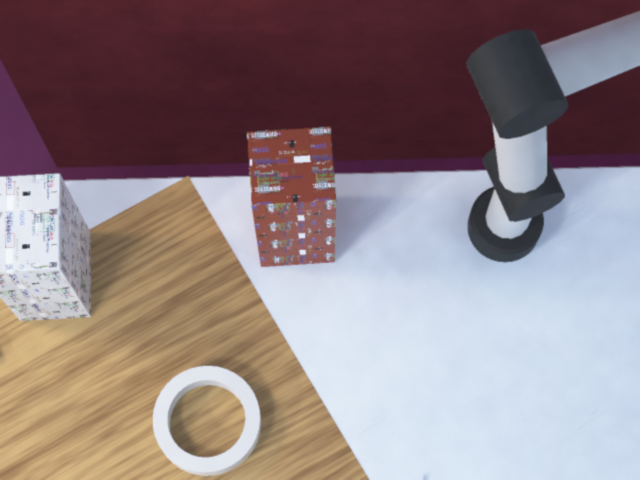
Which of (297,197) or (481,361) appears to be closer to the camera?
(297,197)

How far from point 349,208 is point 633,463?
0.383 m

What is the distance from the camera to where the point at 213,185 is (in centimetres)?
140.8

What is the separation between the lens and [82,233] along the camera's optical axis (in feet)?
4.394

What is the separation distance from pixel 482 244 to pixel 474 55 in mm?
376

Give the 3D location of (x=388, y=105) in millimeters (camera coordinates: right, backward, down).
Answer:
(95, -1867, -187)

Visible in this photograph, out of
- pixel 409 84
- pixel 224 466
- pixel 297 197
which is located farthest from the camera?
pixel 409 84

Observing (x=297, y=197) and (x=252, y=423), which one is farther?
(x=252, y=423)

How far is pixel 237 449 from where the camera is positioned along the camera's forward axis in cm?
129.8

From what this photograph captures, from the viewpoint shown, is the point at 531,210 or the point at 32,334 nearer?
the point at 531,210

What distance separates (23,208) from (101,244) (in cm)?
17.8

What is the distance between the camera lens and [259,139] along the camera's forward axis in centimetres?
122.1

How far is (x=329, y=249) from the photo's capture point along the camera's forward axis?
1.338 meters

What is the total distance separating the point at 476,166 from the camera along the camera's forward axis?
6.754 feet

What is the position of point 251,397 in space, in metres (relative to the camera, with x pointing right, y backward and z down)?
(-0.067, -1.314, 0.154)

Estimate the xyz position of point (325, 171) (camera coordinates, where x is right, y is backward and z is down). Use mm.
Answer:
(5, -1211, -62)

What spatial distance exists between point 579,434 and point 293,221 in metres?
0.358

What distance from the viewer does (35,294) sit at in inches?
50.22

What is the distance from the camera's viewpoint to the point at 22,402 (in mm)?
1337

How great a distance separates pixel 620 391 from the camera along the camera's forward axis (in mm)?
1340

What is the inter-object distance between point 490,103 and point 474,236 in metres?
0.371

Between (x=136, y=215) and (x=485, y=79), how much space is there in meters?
0.512

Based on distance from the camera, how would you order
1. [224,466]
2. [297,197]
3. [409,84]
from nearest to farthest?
1. [297,197]
2. [224,466]
3. [409,84]
